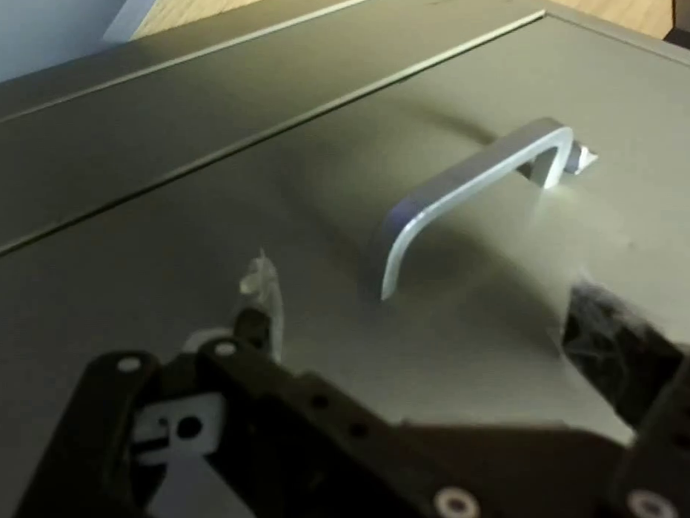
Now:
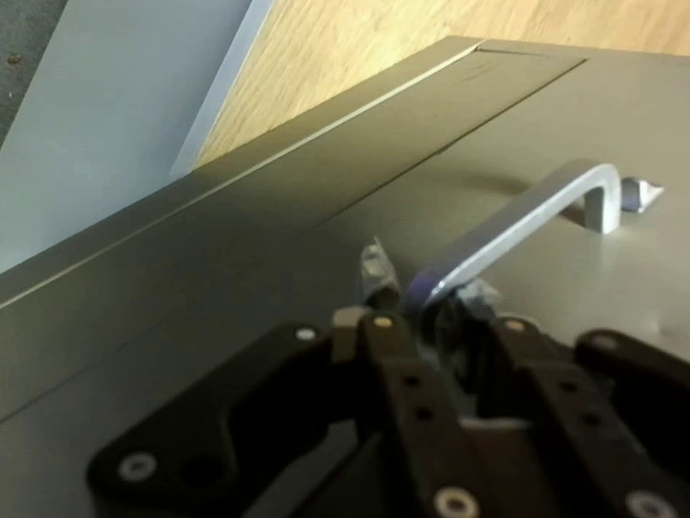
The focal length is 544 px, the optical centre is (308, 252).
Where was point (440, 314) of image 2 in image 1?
moved
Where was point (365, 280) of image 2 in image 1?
moved
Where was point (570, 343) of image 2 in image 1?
moved
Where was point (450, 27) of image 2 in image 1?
out of view
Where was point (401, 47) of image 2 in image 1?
out of view
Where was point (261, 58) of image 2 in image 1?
out of view
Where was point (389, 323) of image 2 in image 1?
on the gripper
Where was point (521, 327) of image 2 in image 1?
on the gripper
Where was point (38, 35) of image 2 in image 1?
out of view
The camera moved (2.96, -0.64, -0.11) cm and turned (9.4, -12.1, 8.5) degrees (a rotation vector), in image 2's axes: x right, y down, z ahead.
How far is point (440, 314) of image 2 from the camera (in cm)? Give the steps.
In image 1: it moved, so can't triangulate
Depth by eye ≈ 15.4 cm
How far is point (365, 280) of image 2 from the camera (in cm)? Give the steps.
In image 1: it moved, so can't triangulate
Depth by eye ≈ 16.1 cm
